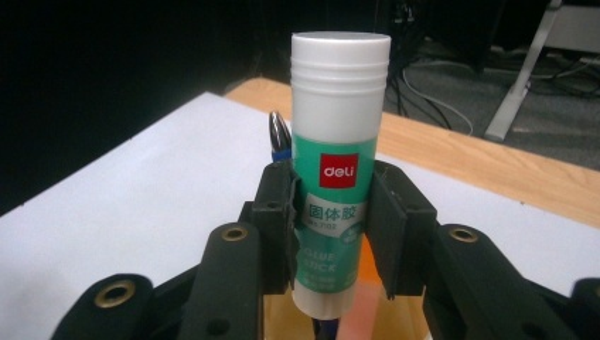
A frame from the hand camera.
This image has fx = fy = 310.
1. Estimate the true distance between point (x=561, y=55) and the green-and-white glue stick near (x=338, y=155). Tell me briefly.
Just about 83 in.
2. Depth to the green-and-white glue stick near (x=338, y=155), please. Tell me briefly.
The green-and-white glue stick near (x=338, y=155) sits about 3 in away.
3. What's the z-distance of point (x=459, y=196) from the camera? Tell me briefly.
That's 10 in.
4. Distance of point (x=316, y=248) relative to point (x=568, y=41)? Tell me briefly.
Around 63 in.
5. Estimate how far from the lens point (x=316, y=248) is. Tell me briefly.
The camera is 4 in from point (x=316, y=248).
